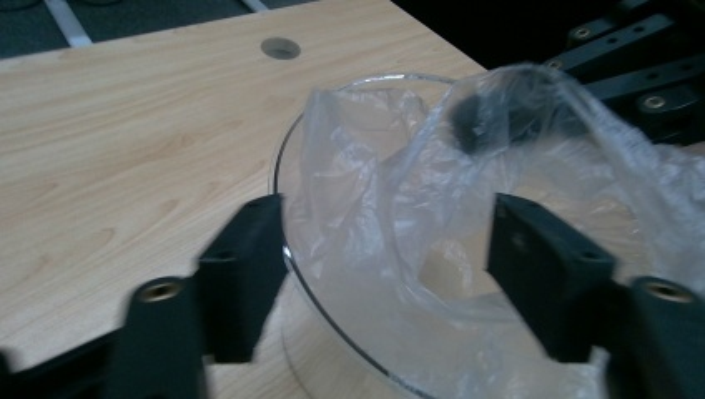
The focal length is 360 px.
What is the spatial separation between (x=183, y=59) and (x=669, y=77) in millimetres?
431

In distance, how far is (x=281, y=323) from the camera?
25.7 centimetres

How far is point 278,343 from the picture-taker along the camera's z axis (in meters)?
0.250

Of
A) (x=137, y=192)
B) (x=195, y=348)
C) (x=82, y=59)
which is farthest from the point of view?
(x=82, y=59)

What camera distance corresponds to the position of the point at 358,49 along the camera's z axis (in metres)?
0.495

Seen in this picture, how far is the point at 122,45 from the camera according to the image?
40.0cm

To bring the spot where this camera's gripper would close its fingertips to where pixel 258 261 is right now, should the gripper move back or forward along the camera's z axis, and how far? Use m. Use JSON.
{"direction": "back", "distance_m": 0.037}

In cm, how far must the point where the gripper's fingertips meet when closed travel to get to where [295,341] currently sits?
17.3

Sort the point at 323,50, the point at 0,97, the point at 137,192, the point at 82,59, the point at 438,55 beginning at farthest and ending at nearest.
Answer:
the point at 438,55, the point at 323,50, the point at 82,59, the point at 0,97, the point at 137,192

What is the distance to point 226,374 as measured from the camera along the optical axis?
23.2cm

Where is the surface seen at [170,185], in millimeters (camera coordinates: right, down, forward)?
(-155, -13, 306)

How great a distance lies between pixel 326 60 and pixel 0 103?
0.328 meters

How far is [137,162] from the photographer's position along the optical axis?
0.314 m

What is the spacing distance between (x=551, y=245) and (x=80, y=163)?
355 millimetres

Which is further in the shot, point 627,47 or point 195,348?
point 627,47

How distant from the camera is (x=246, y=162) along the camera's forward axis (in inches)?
13.33

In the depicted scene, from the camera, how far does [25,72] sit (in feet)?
1.141

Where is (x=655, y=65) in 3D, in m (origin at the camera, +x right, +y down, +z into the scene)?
(0.127, -0.056, 0.150)

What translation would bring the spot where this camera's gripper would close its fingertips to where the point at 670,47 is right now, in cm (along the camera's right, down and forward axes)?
(12.0, -7.0, 3.2)

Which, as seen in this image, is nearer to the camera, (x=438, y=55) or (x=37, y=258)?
(x=37, y=258)

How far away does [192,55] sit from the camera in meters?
0.414

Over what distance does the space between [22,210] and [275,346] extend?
8.48 inches

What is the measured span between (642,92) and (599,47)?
30 mm

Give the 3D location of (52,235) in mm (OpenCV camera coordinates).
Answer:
(-219, 26, 261)

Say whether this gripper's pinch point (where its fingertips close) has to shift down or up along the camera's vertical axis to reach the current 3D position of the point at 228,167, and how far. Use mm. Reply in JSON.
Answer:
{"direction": "up", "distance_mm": 38}

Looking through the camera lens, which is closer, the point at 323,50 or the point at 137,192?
the point at 137,192

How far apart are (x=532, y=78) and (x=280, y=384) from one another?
0.226m
